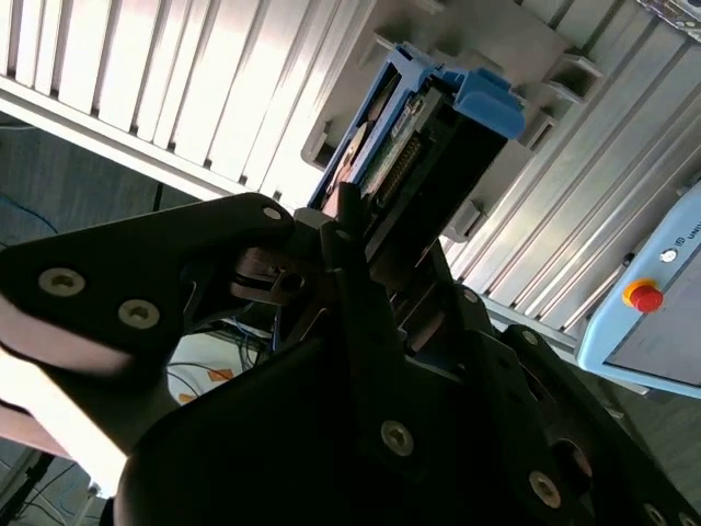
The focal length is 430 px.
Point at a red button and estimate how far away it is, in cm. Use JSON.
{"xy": [645, 297], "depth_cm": 45.5}
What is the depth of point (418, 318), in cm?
12.8
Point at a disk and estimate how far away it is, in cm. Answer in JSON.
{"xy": [422, 136], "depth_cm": 12.3}
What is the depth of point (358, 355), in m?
0.078
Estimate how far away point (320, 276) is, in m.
0.106
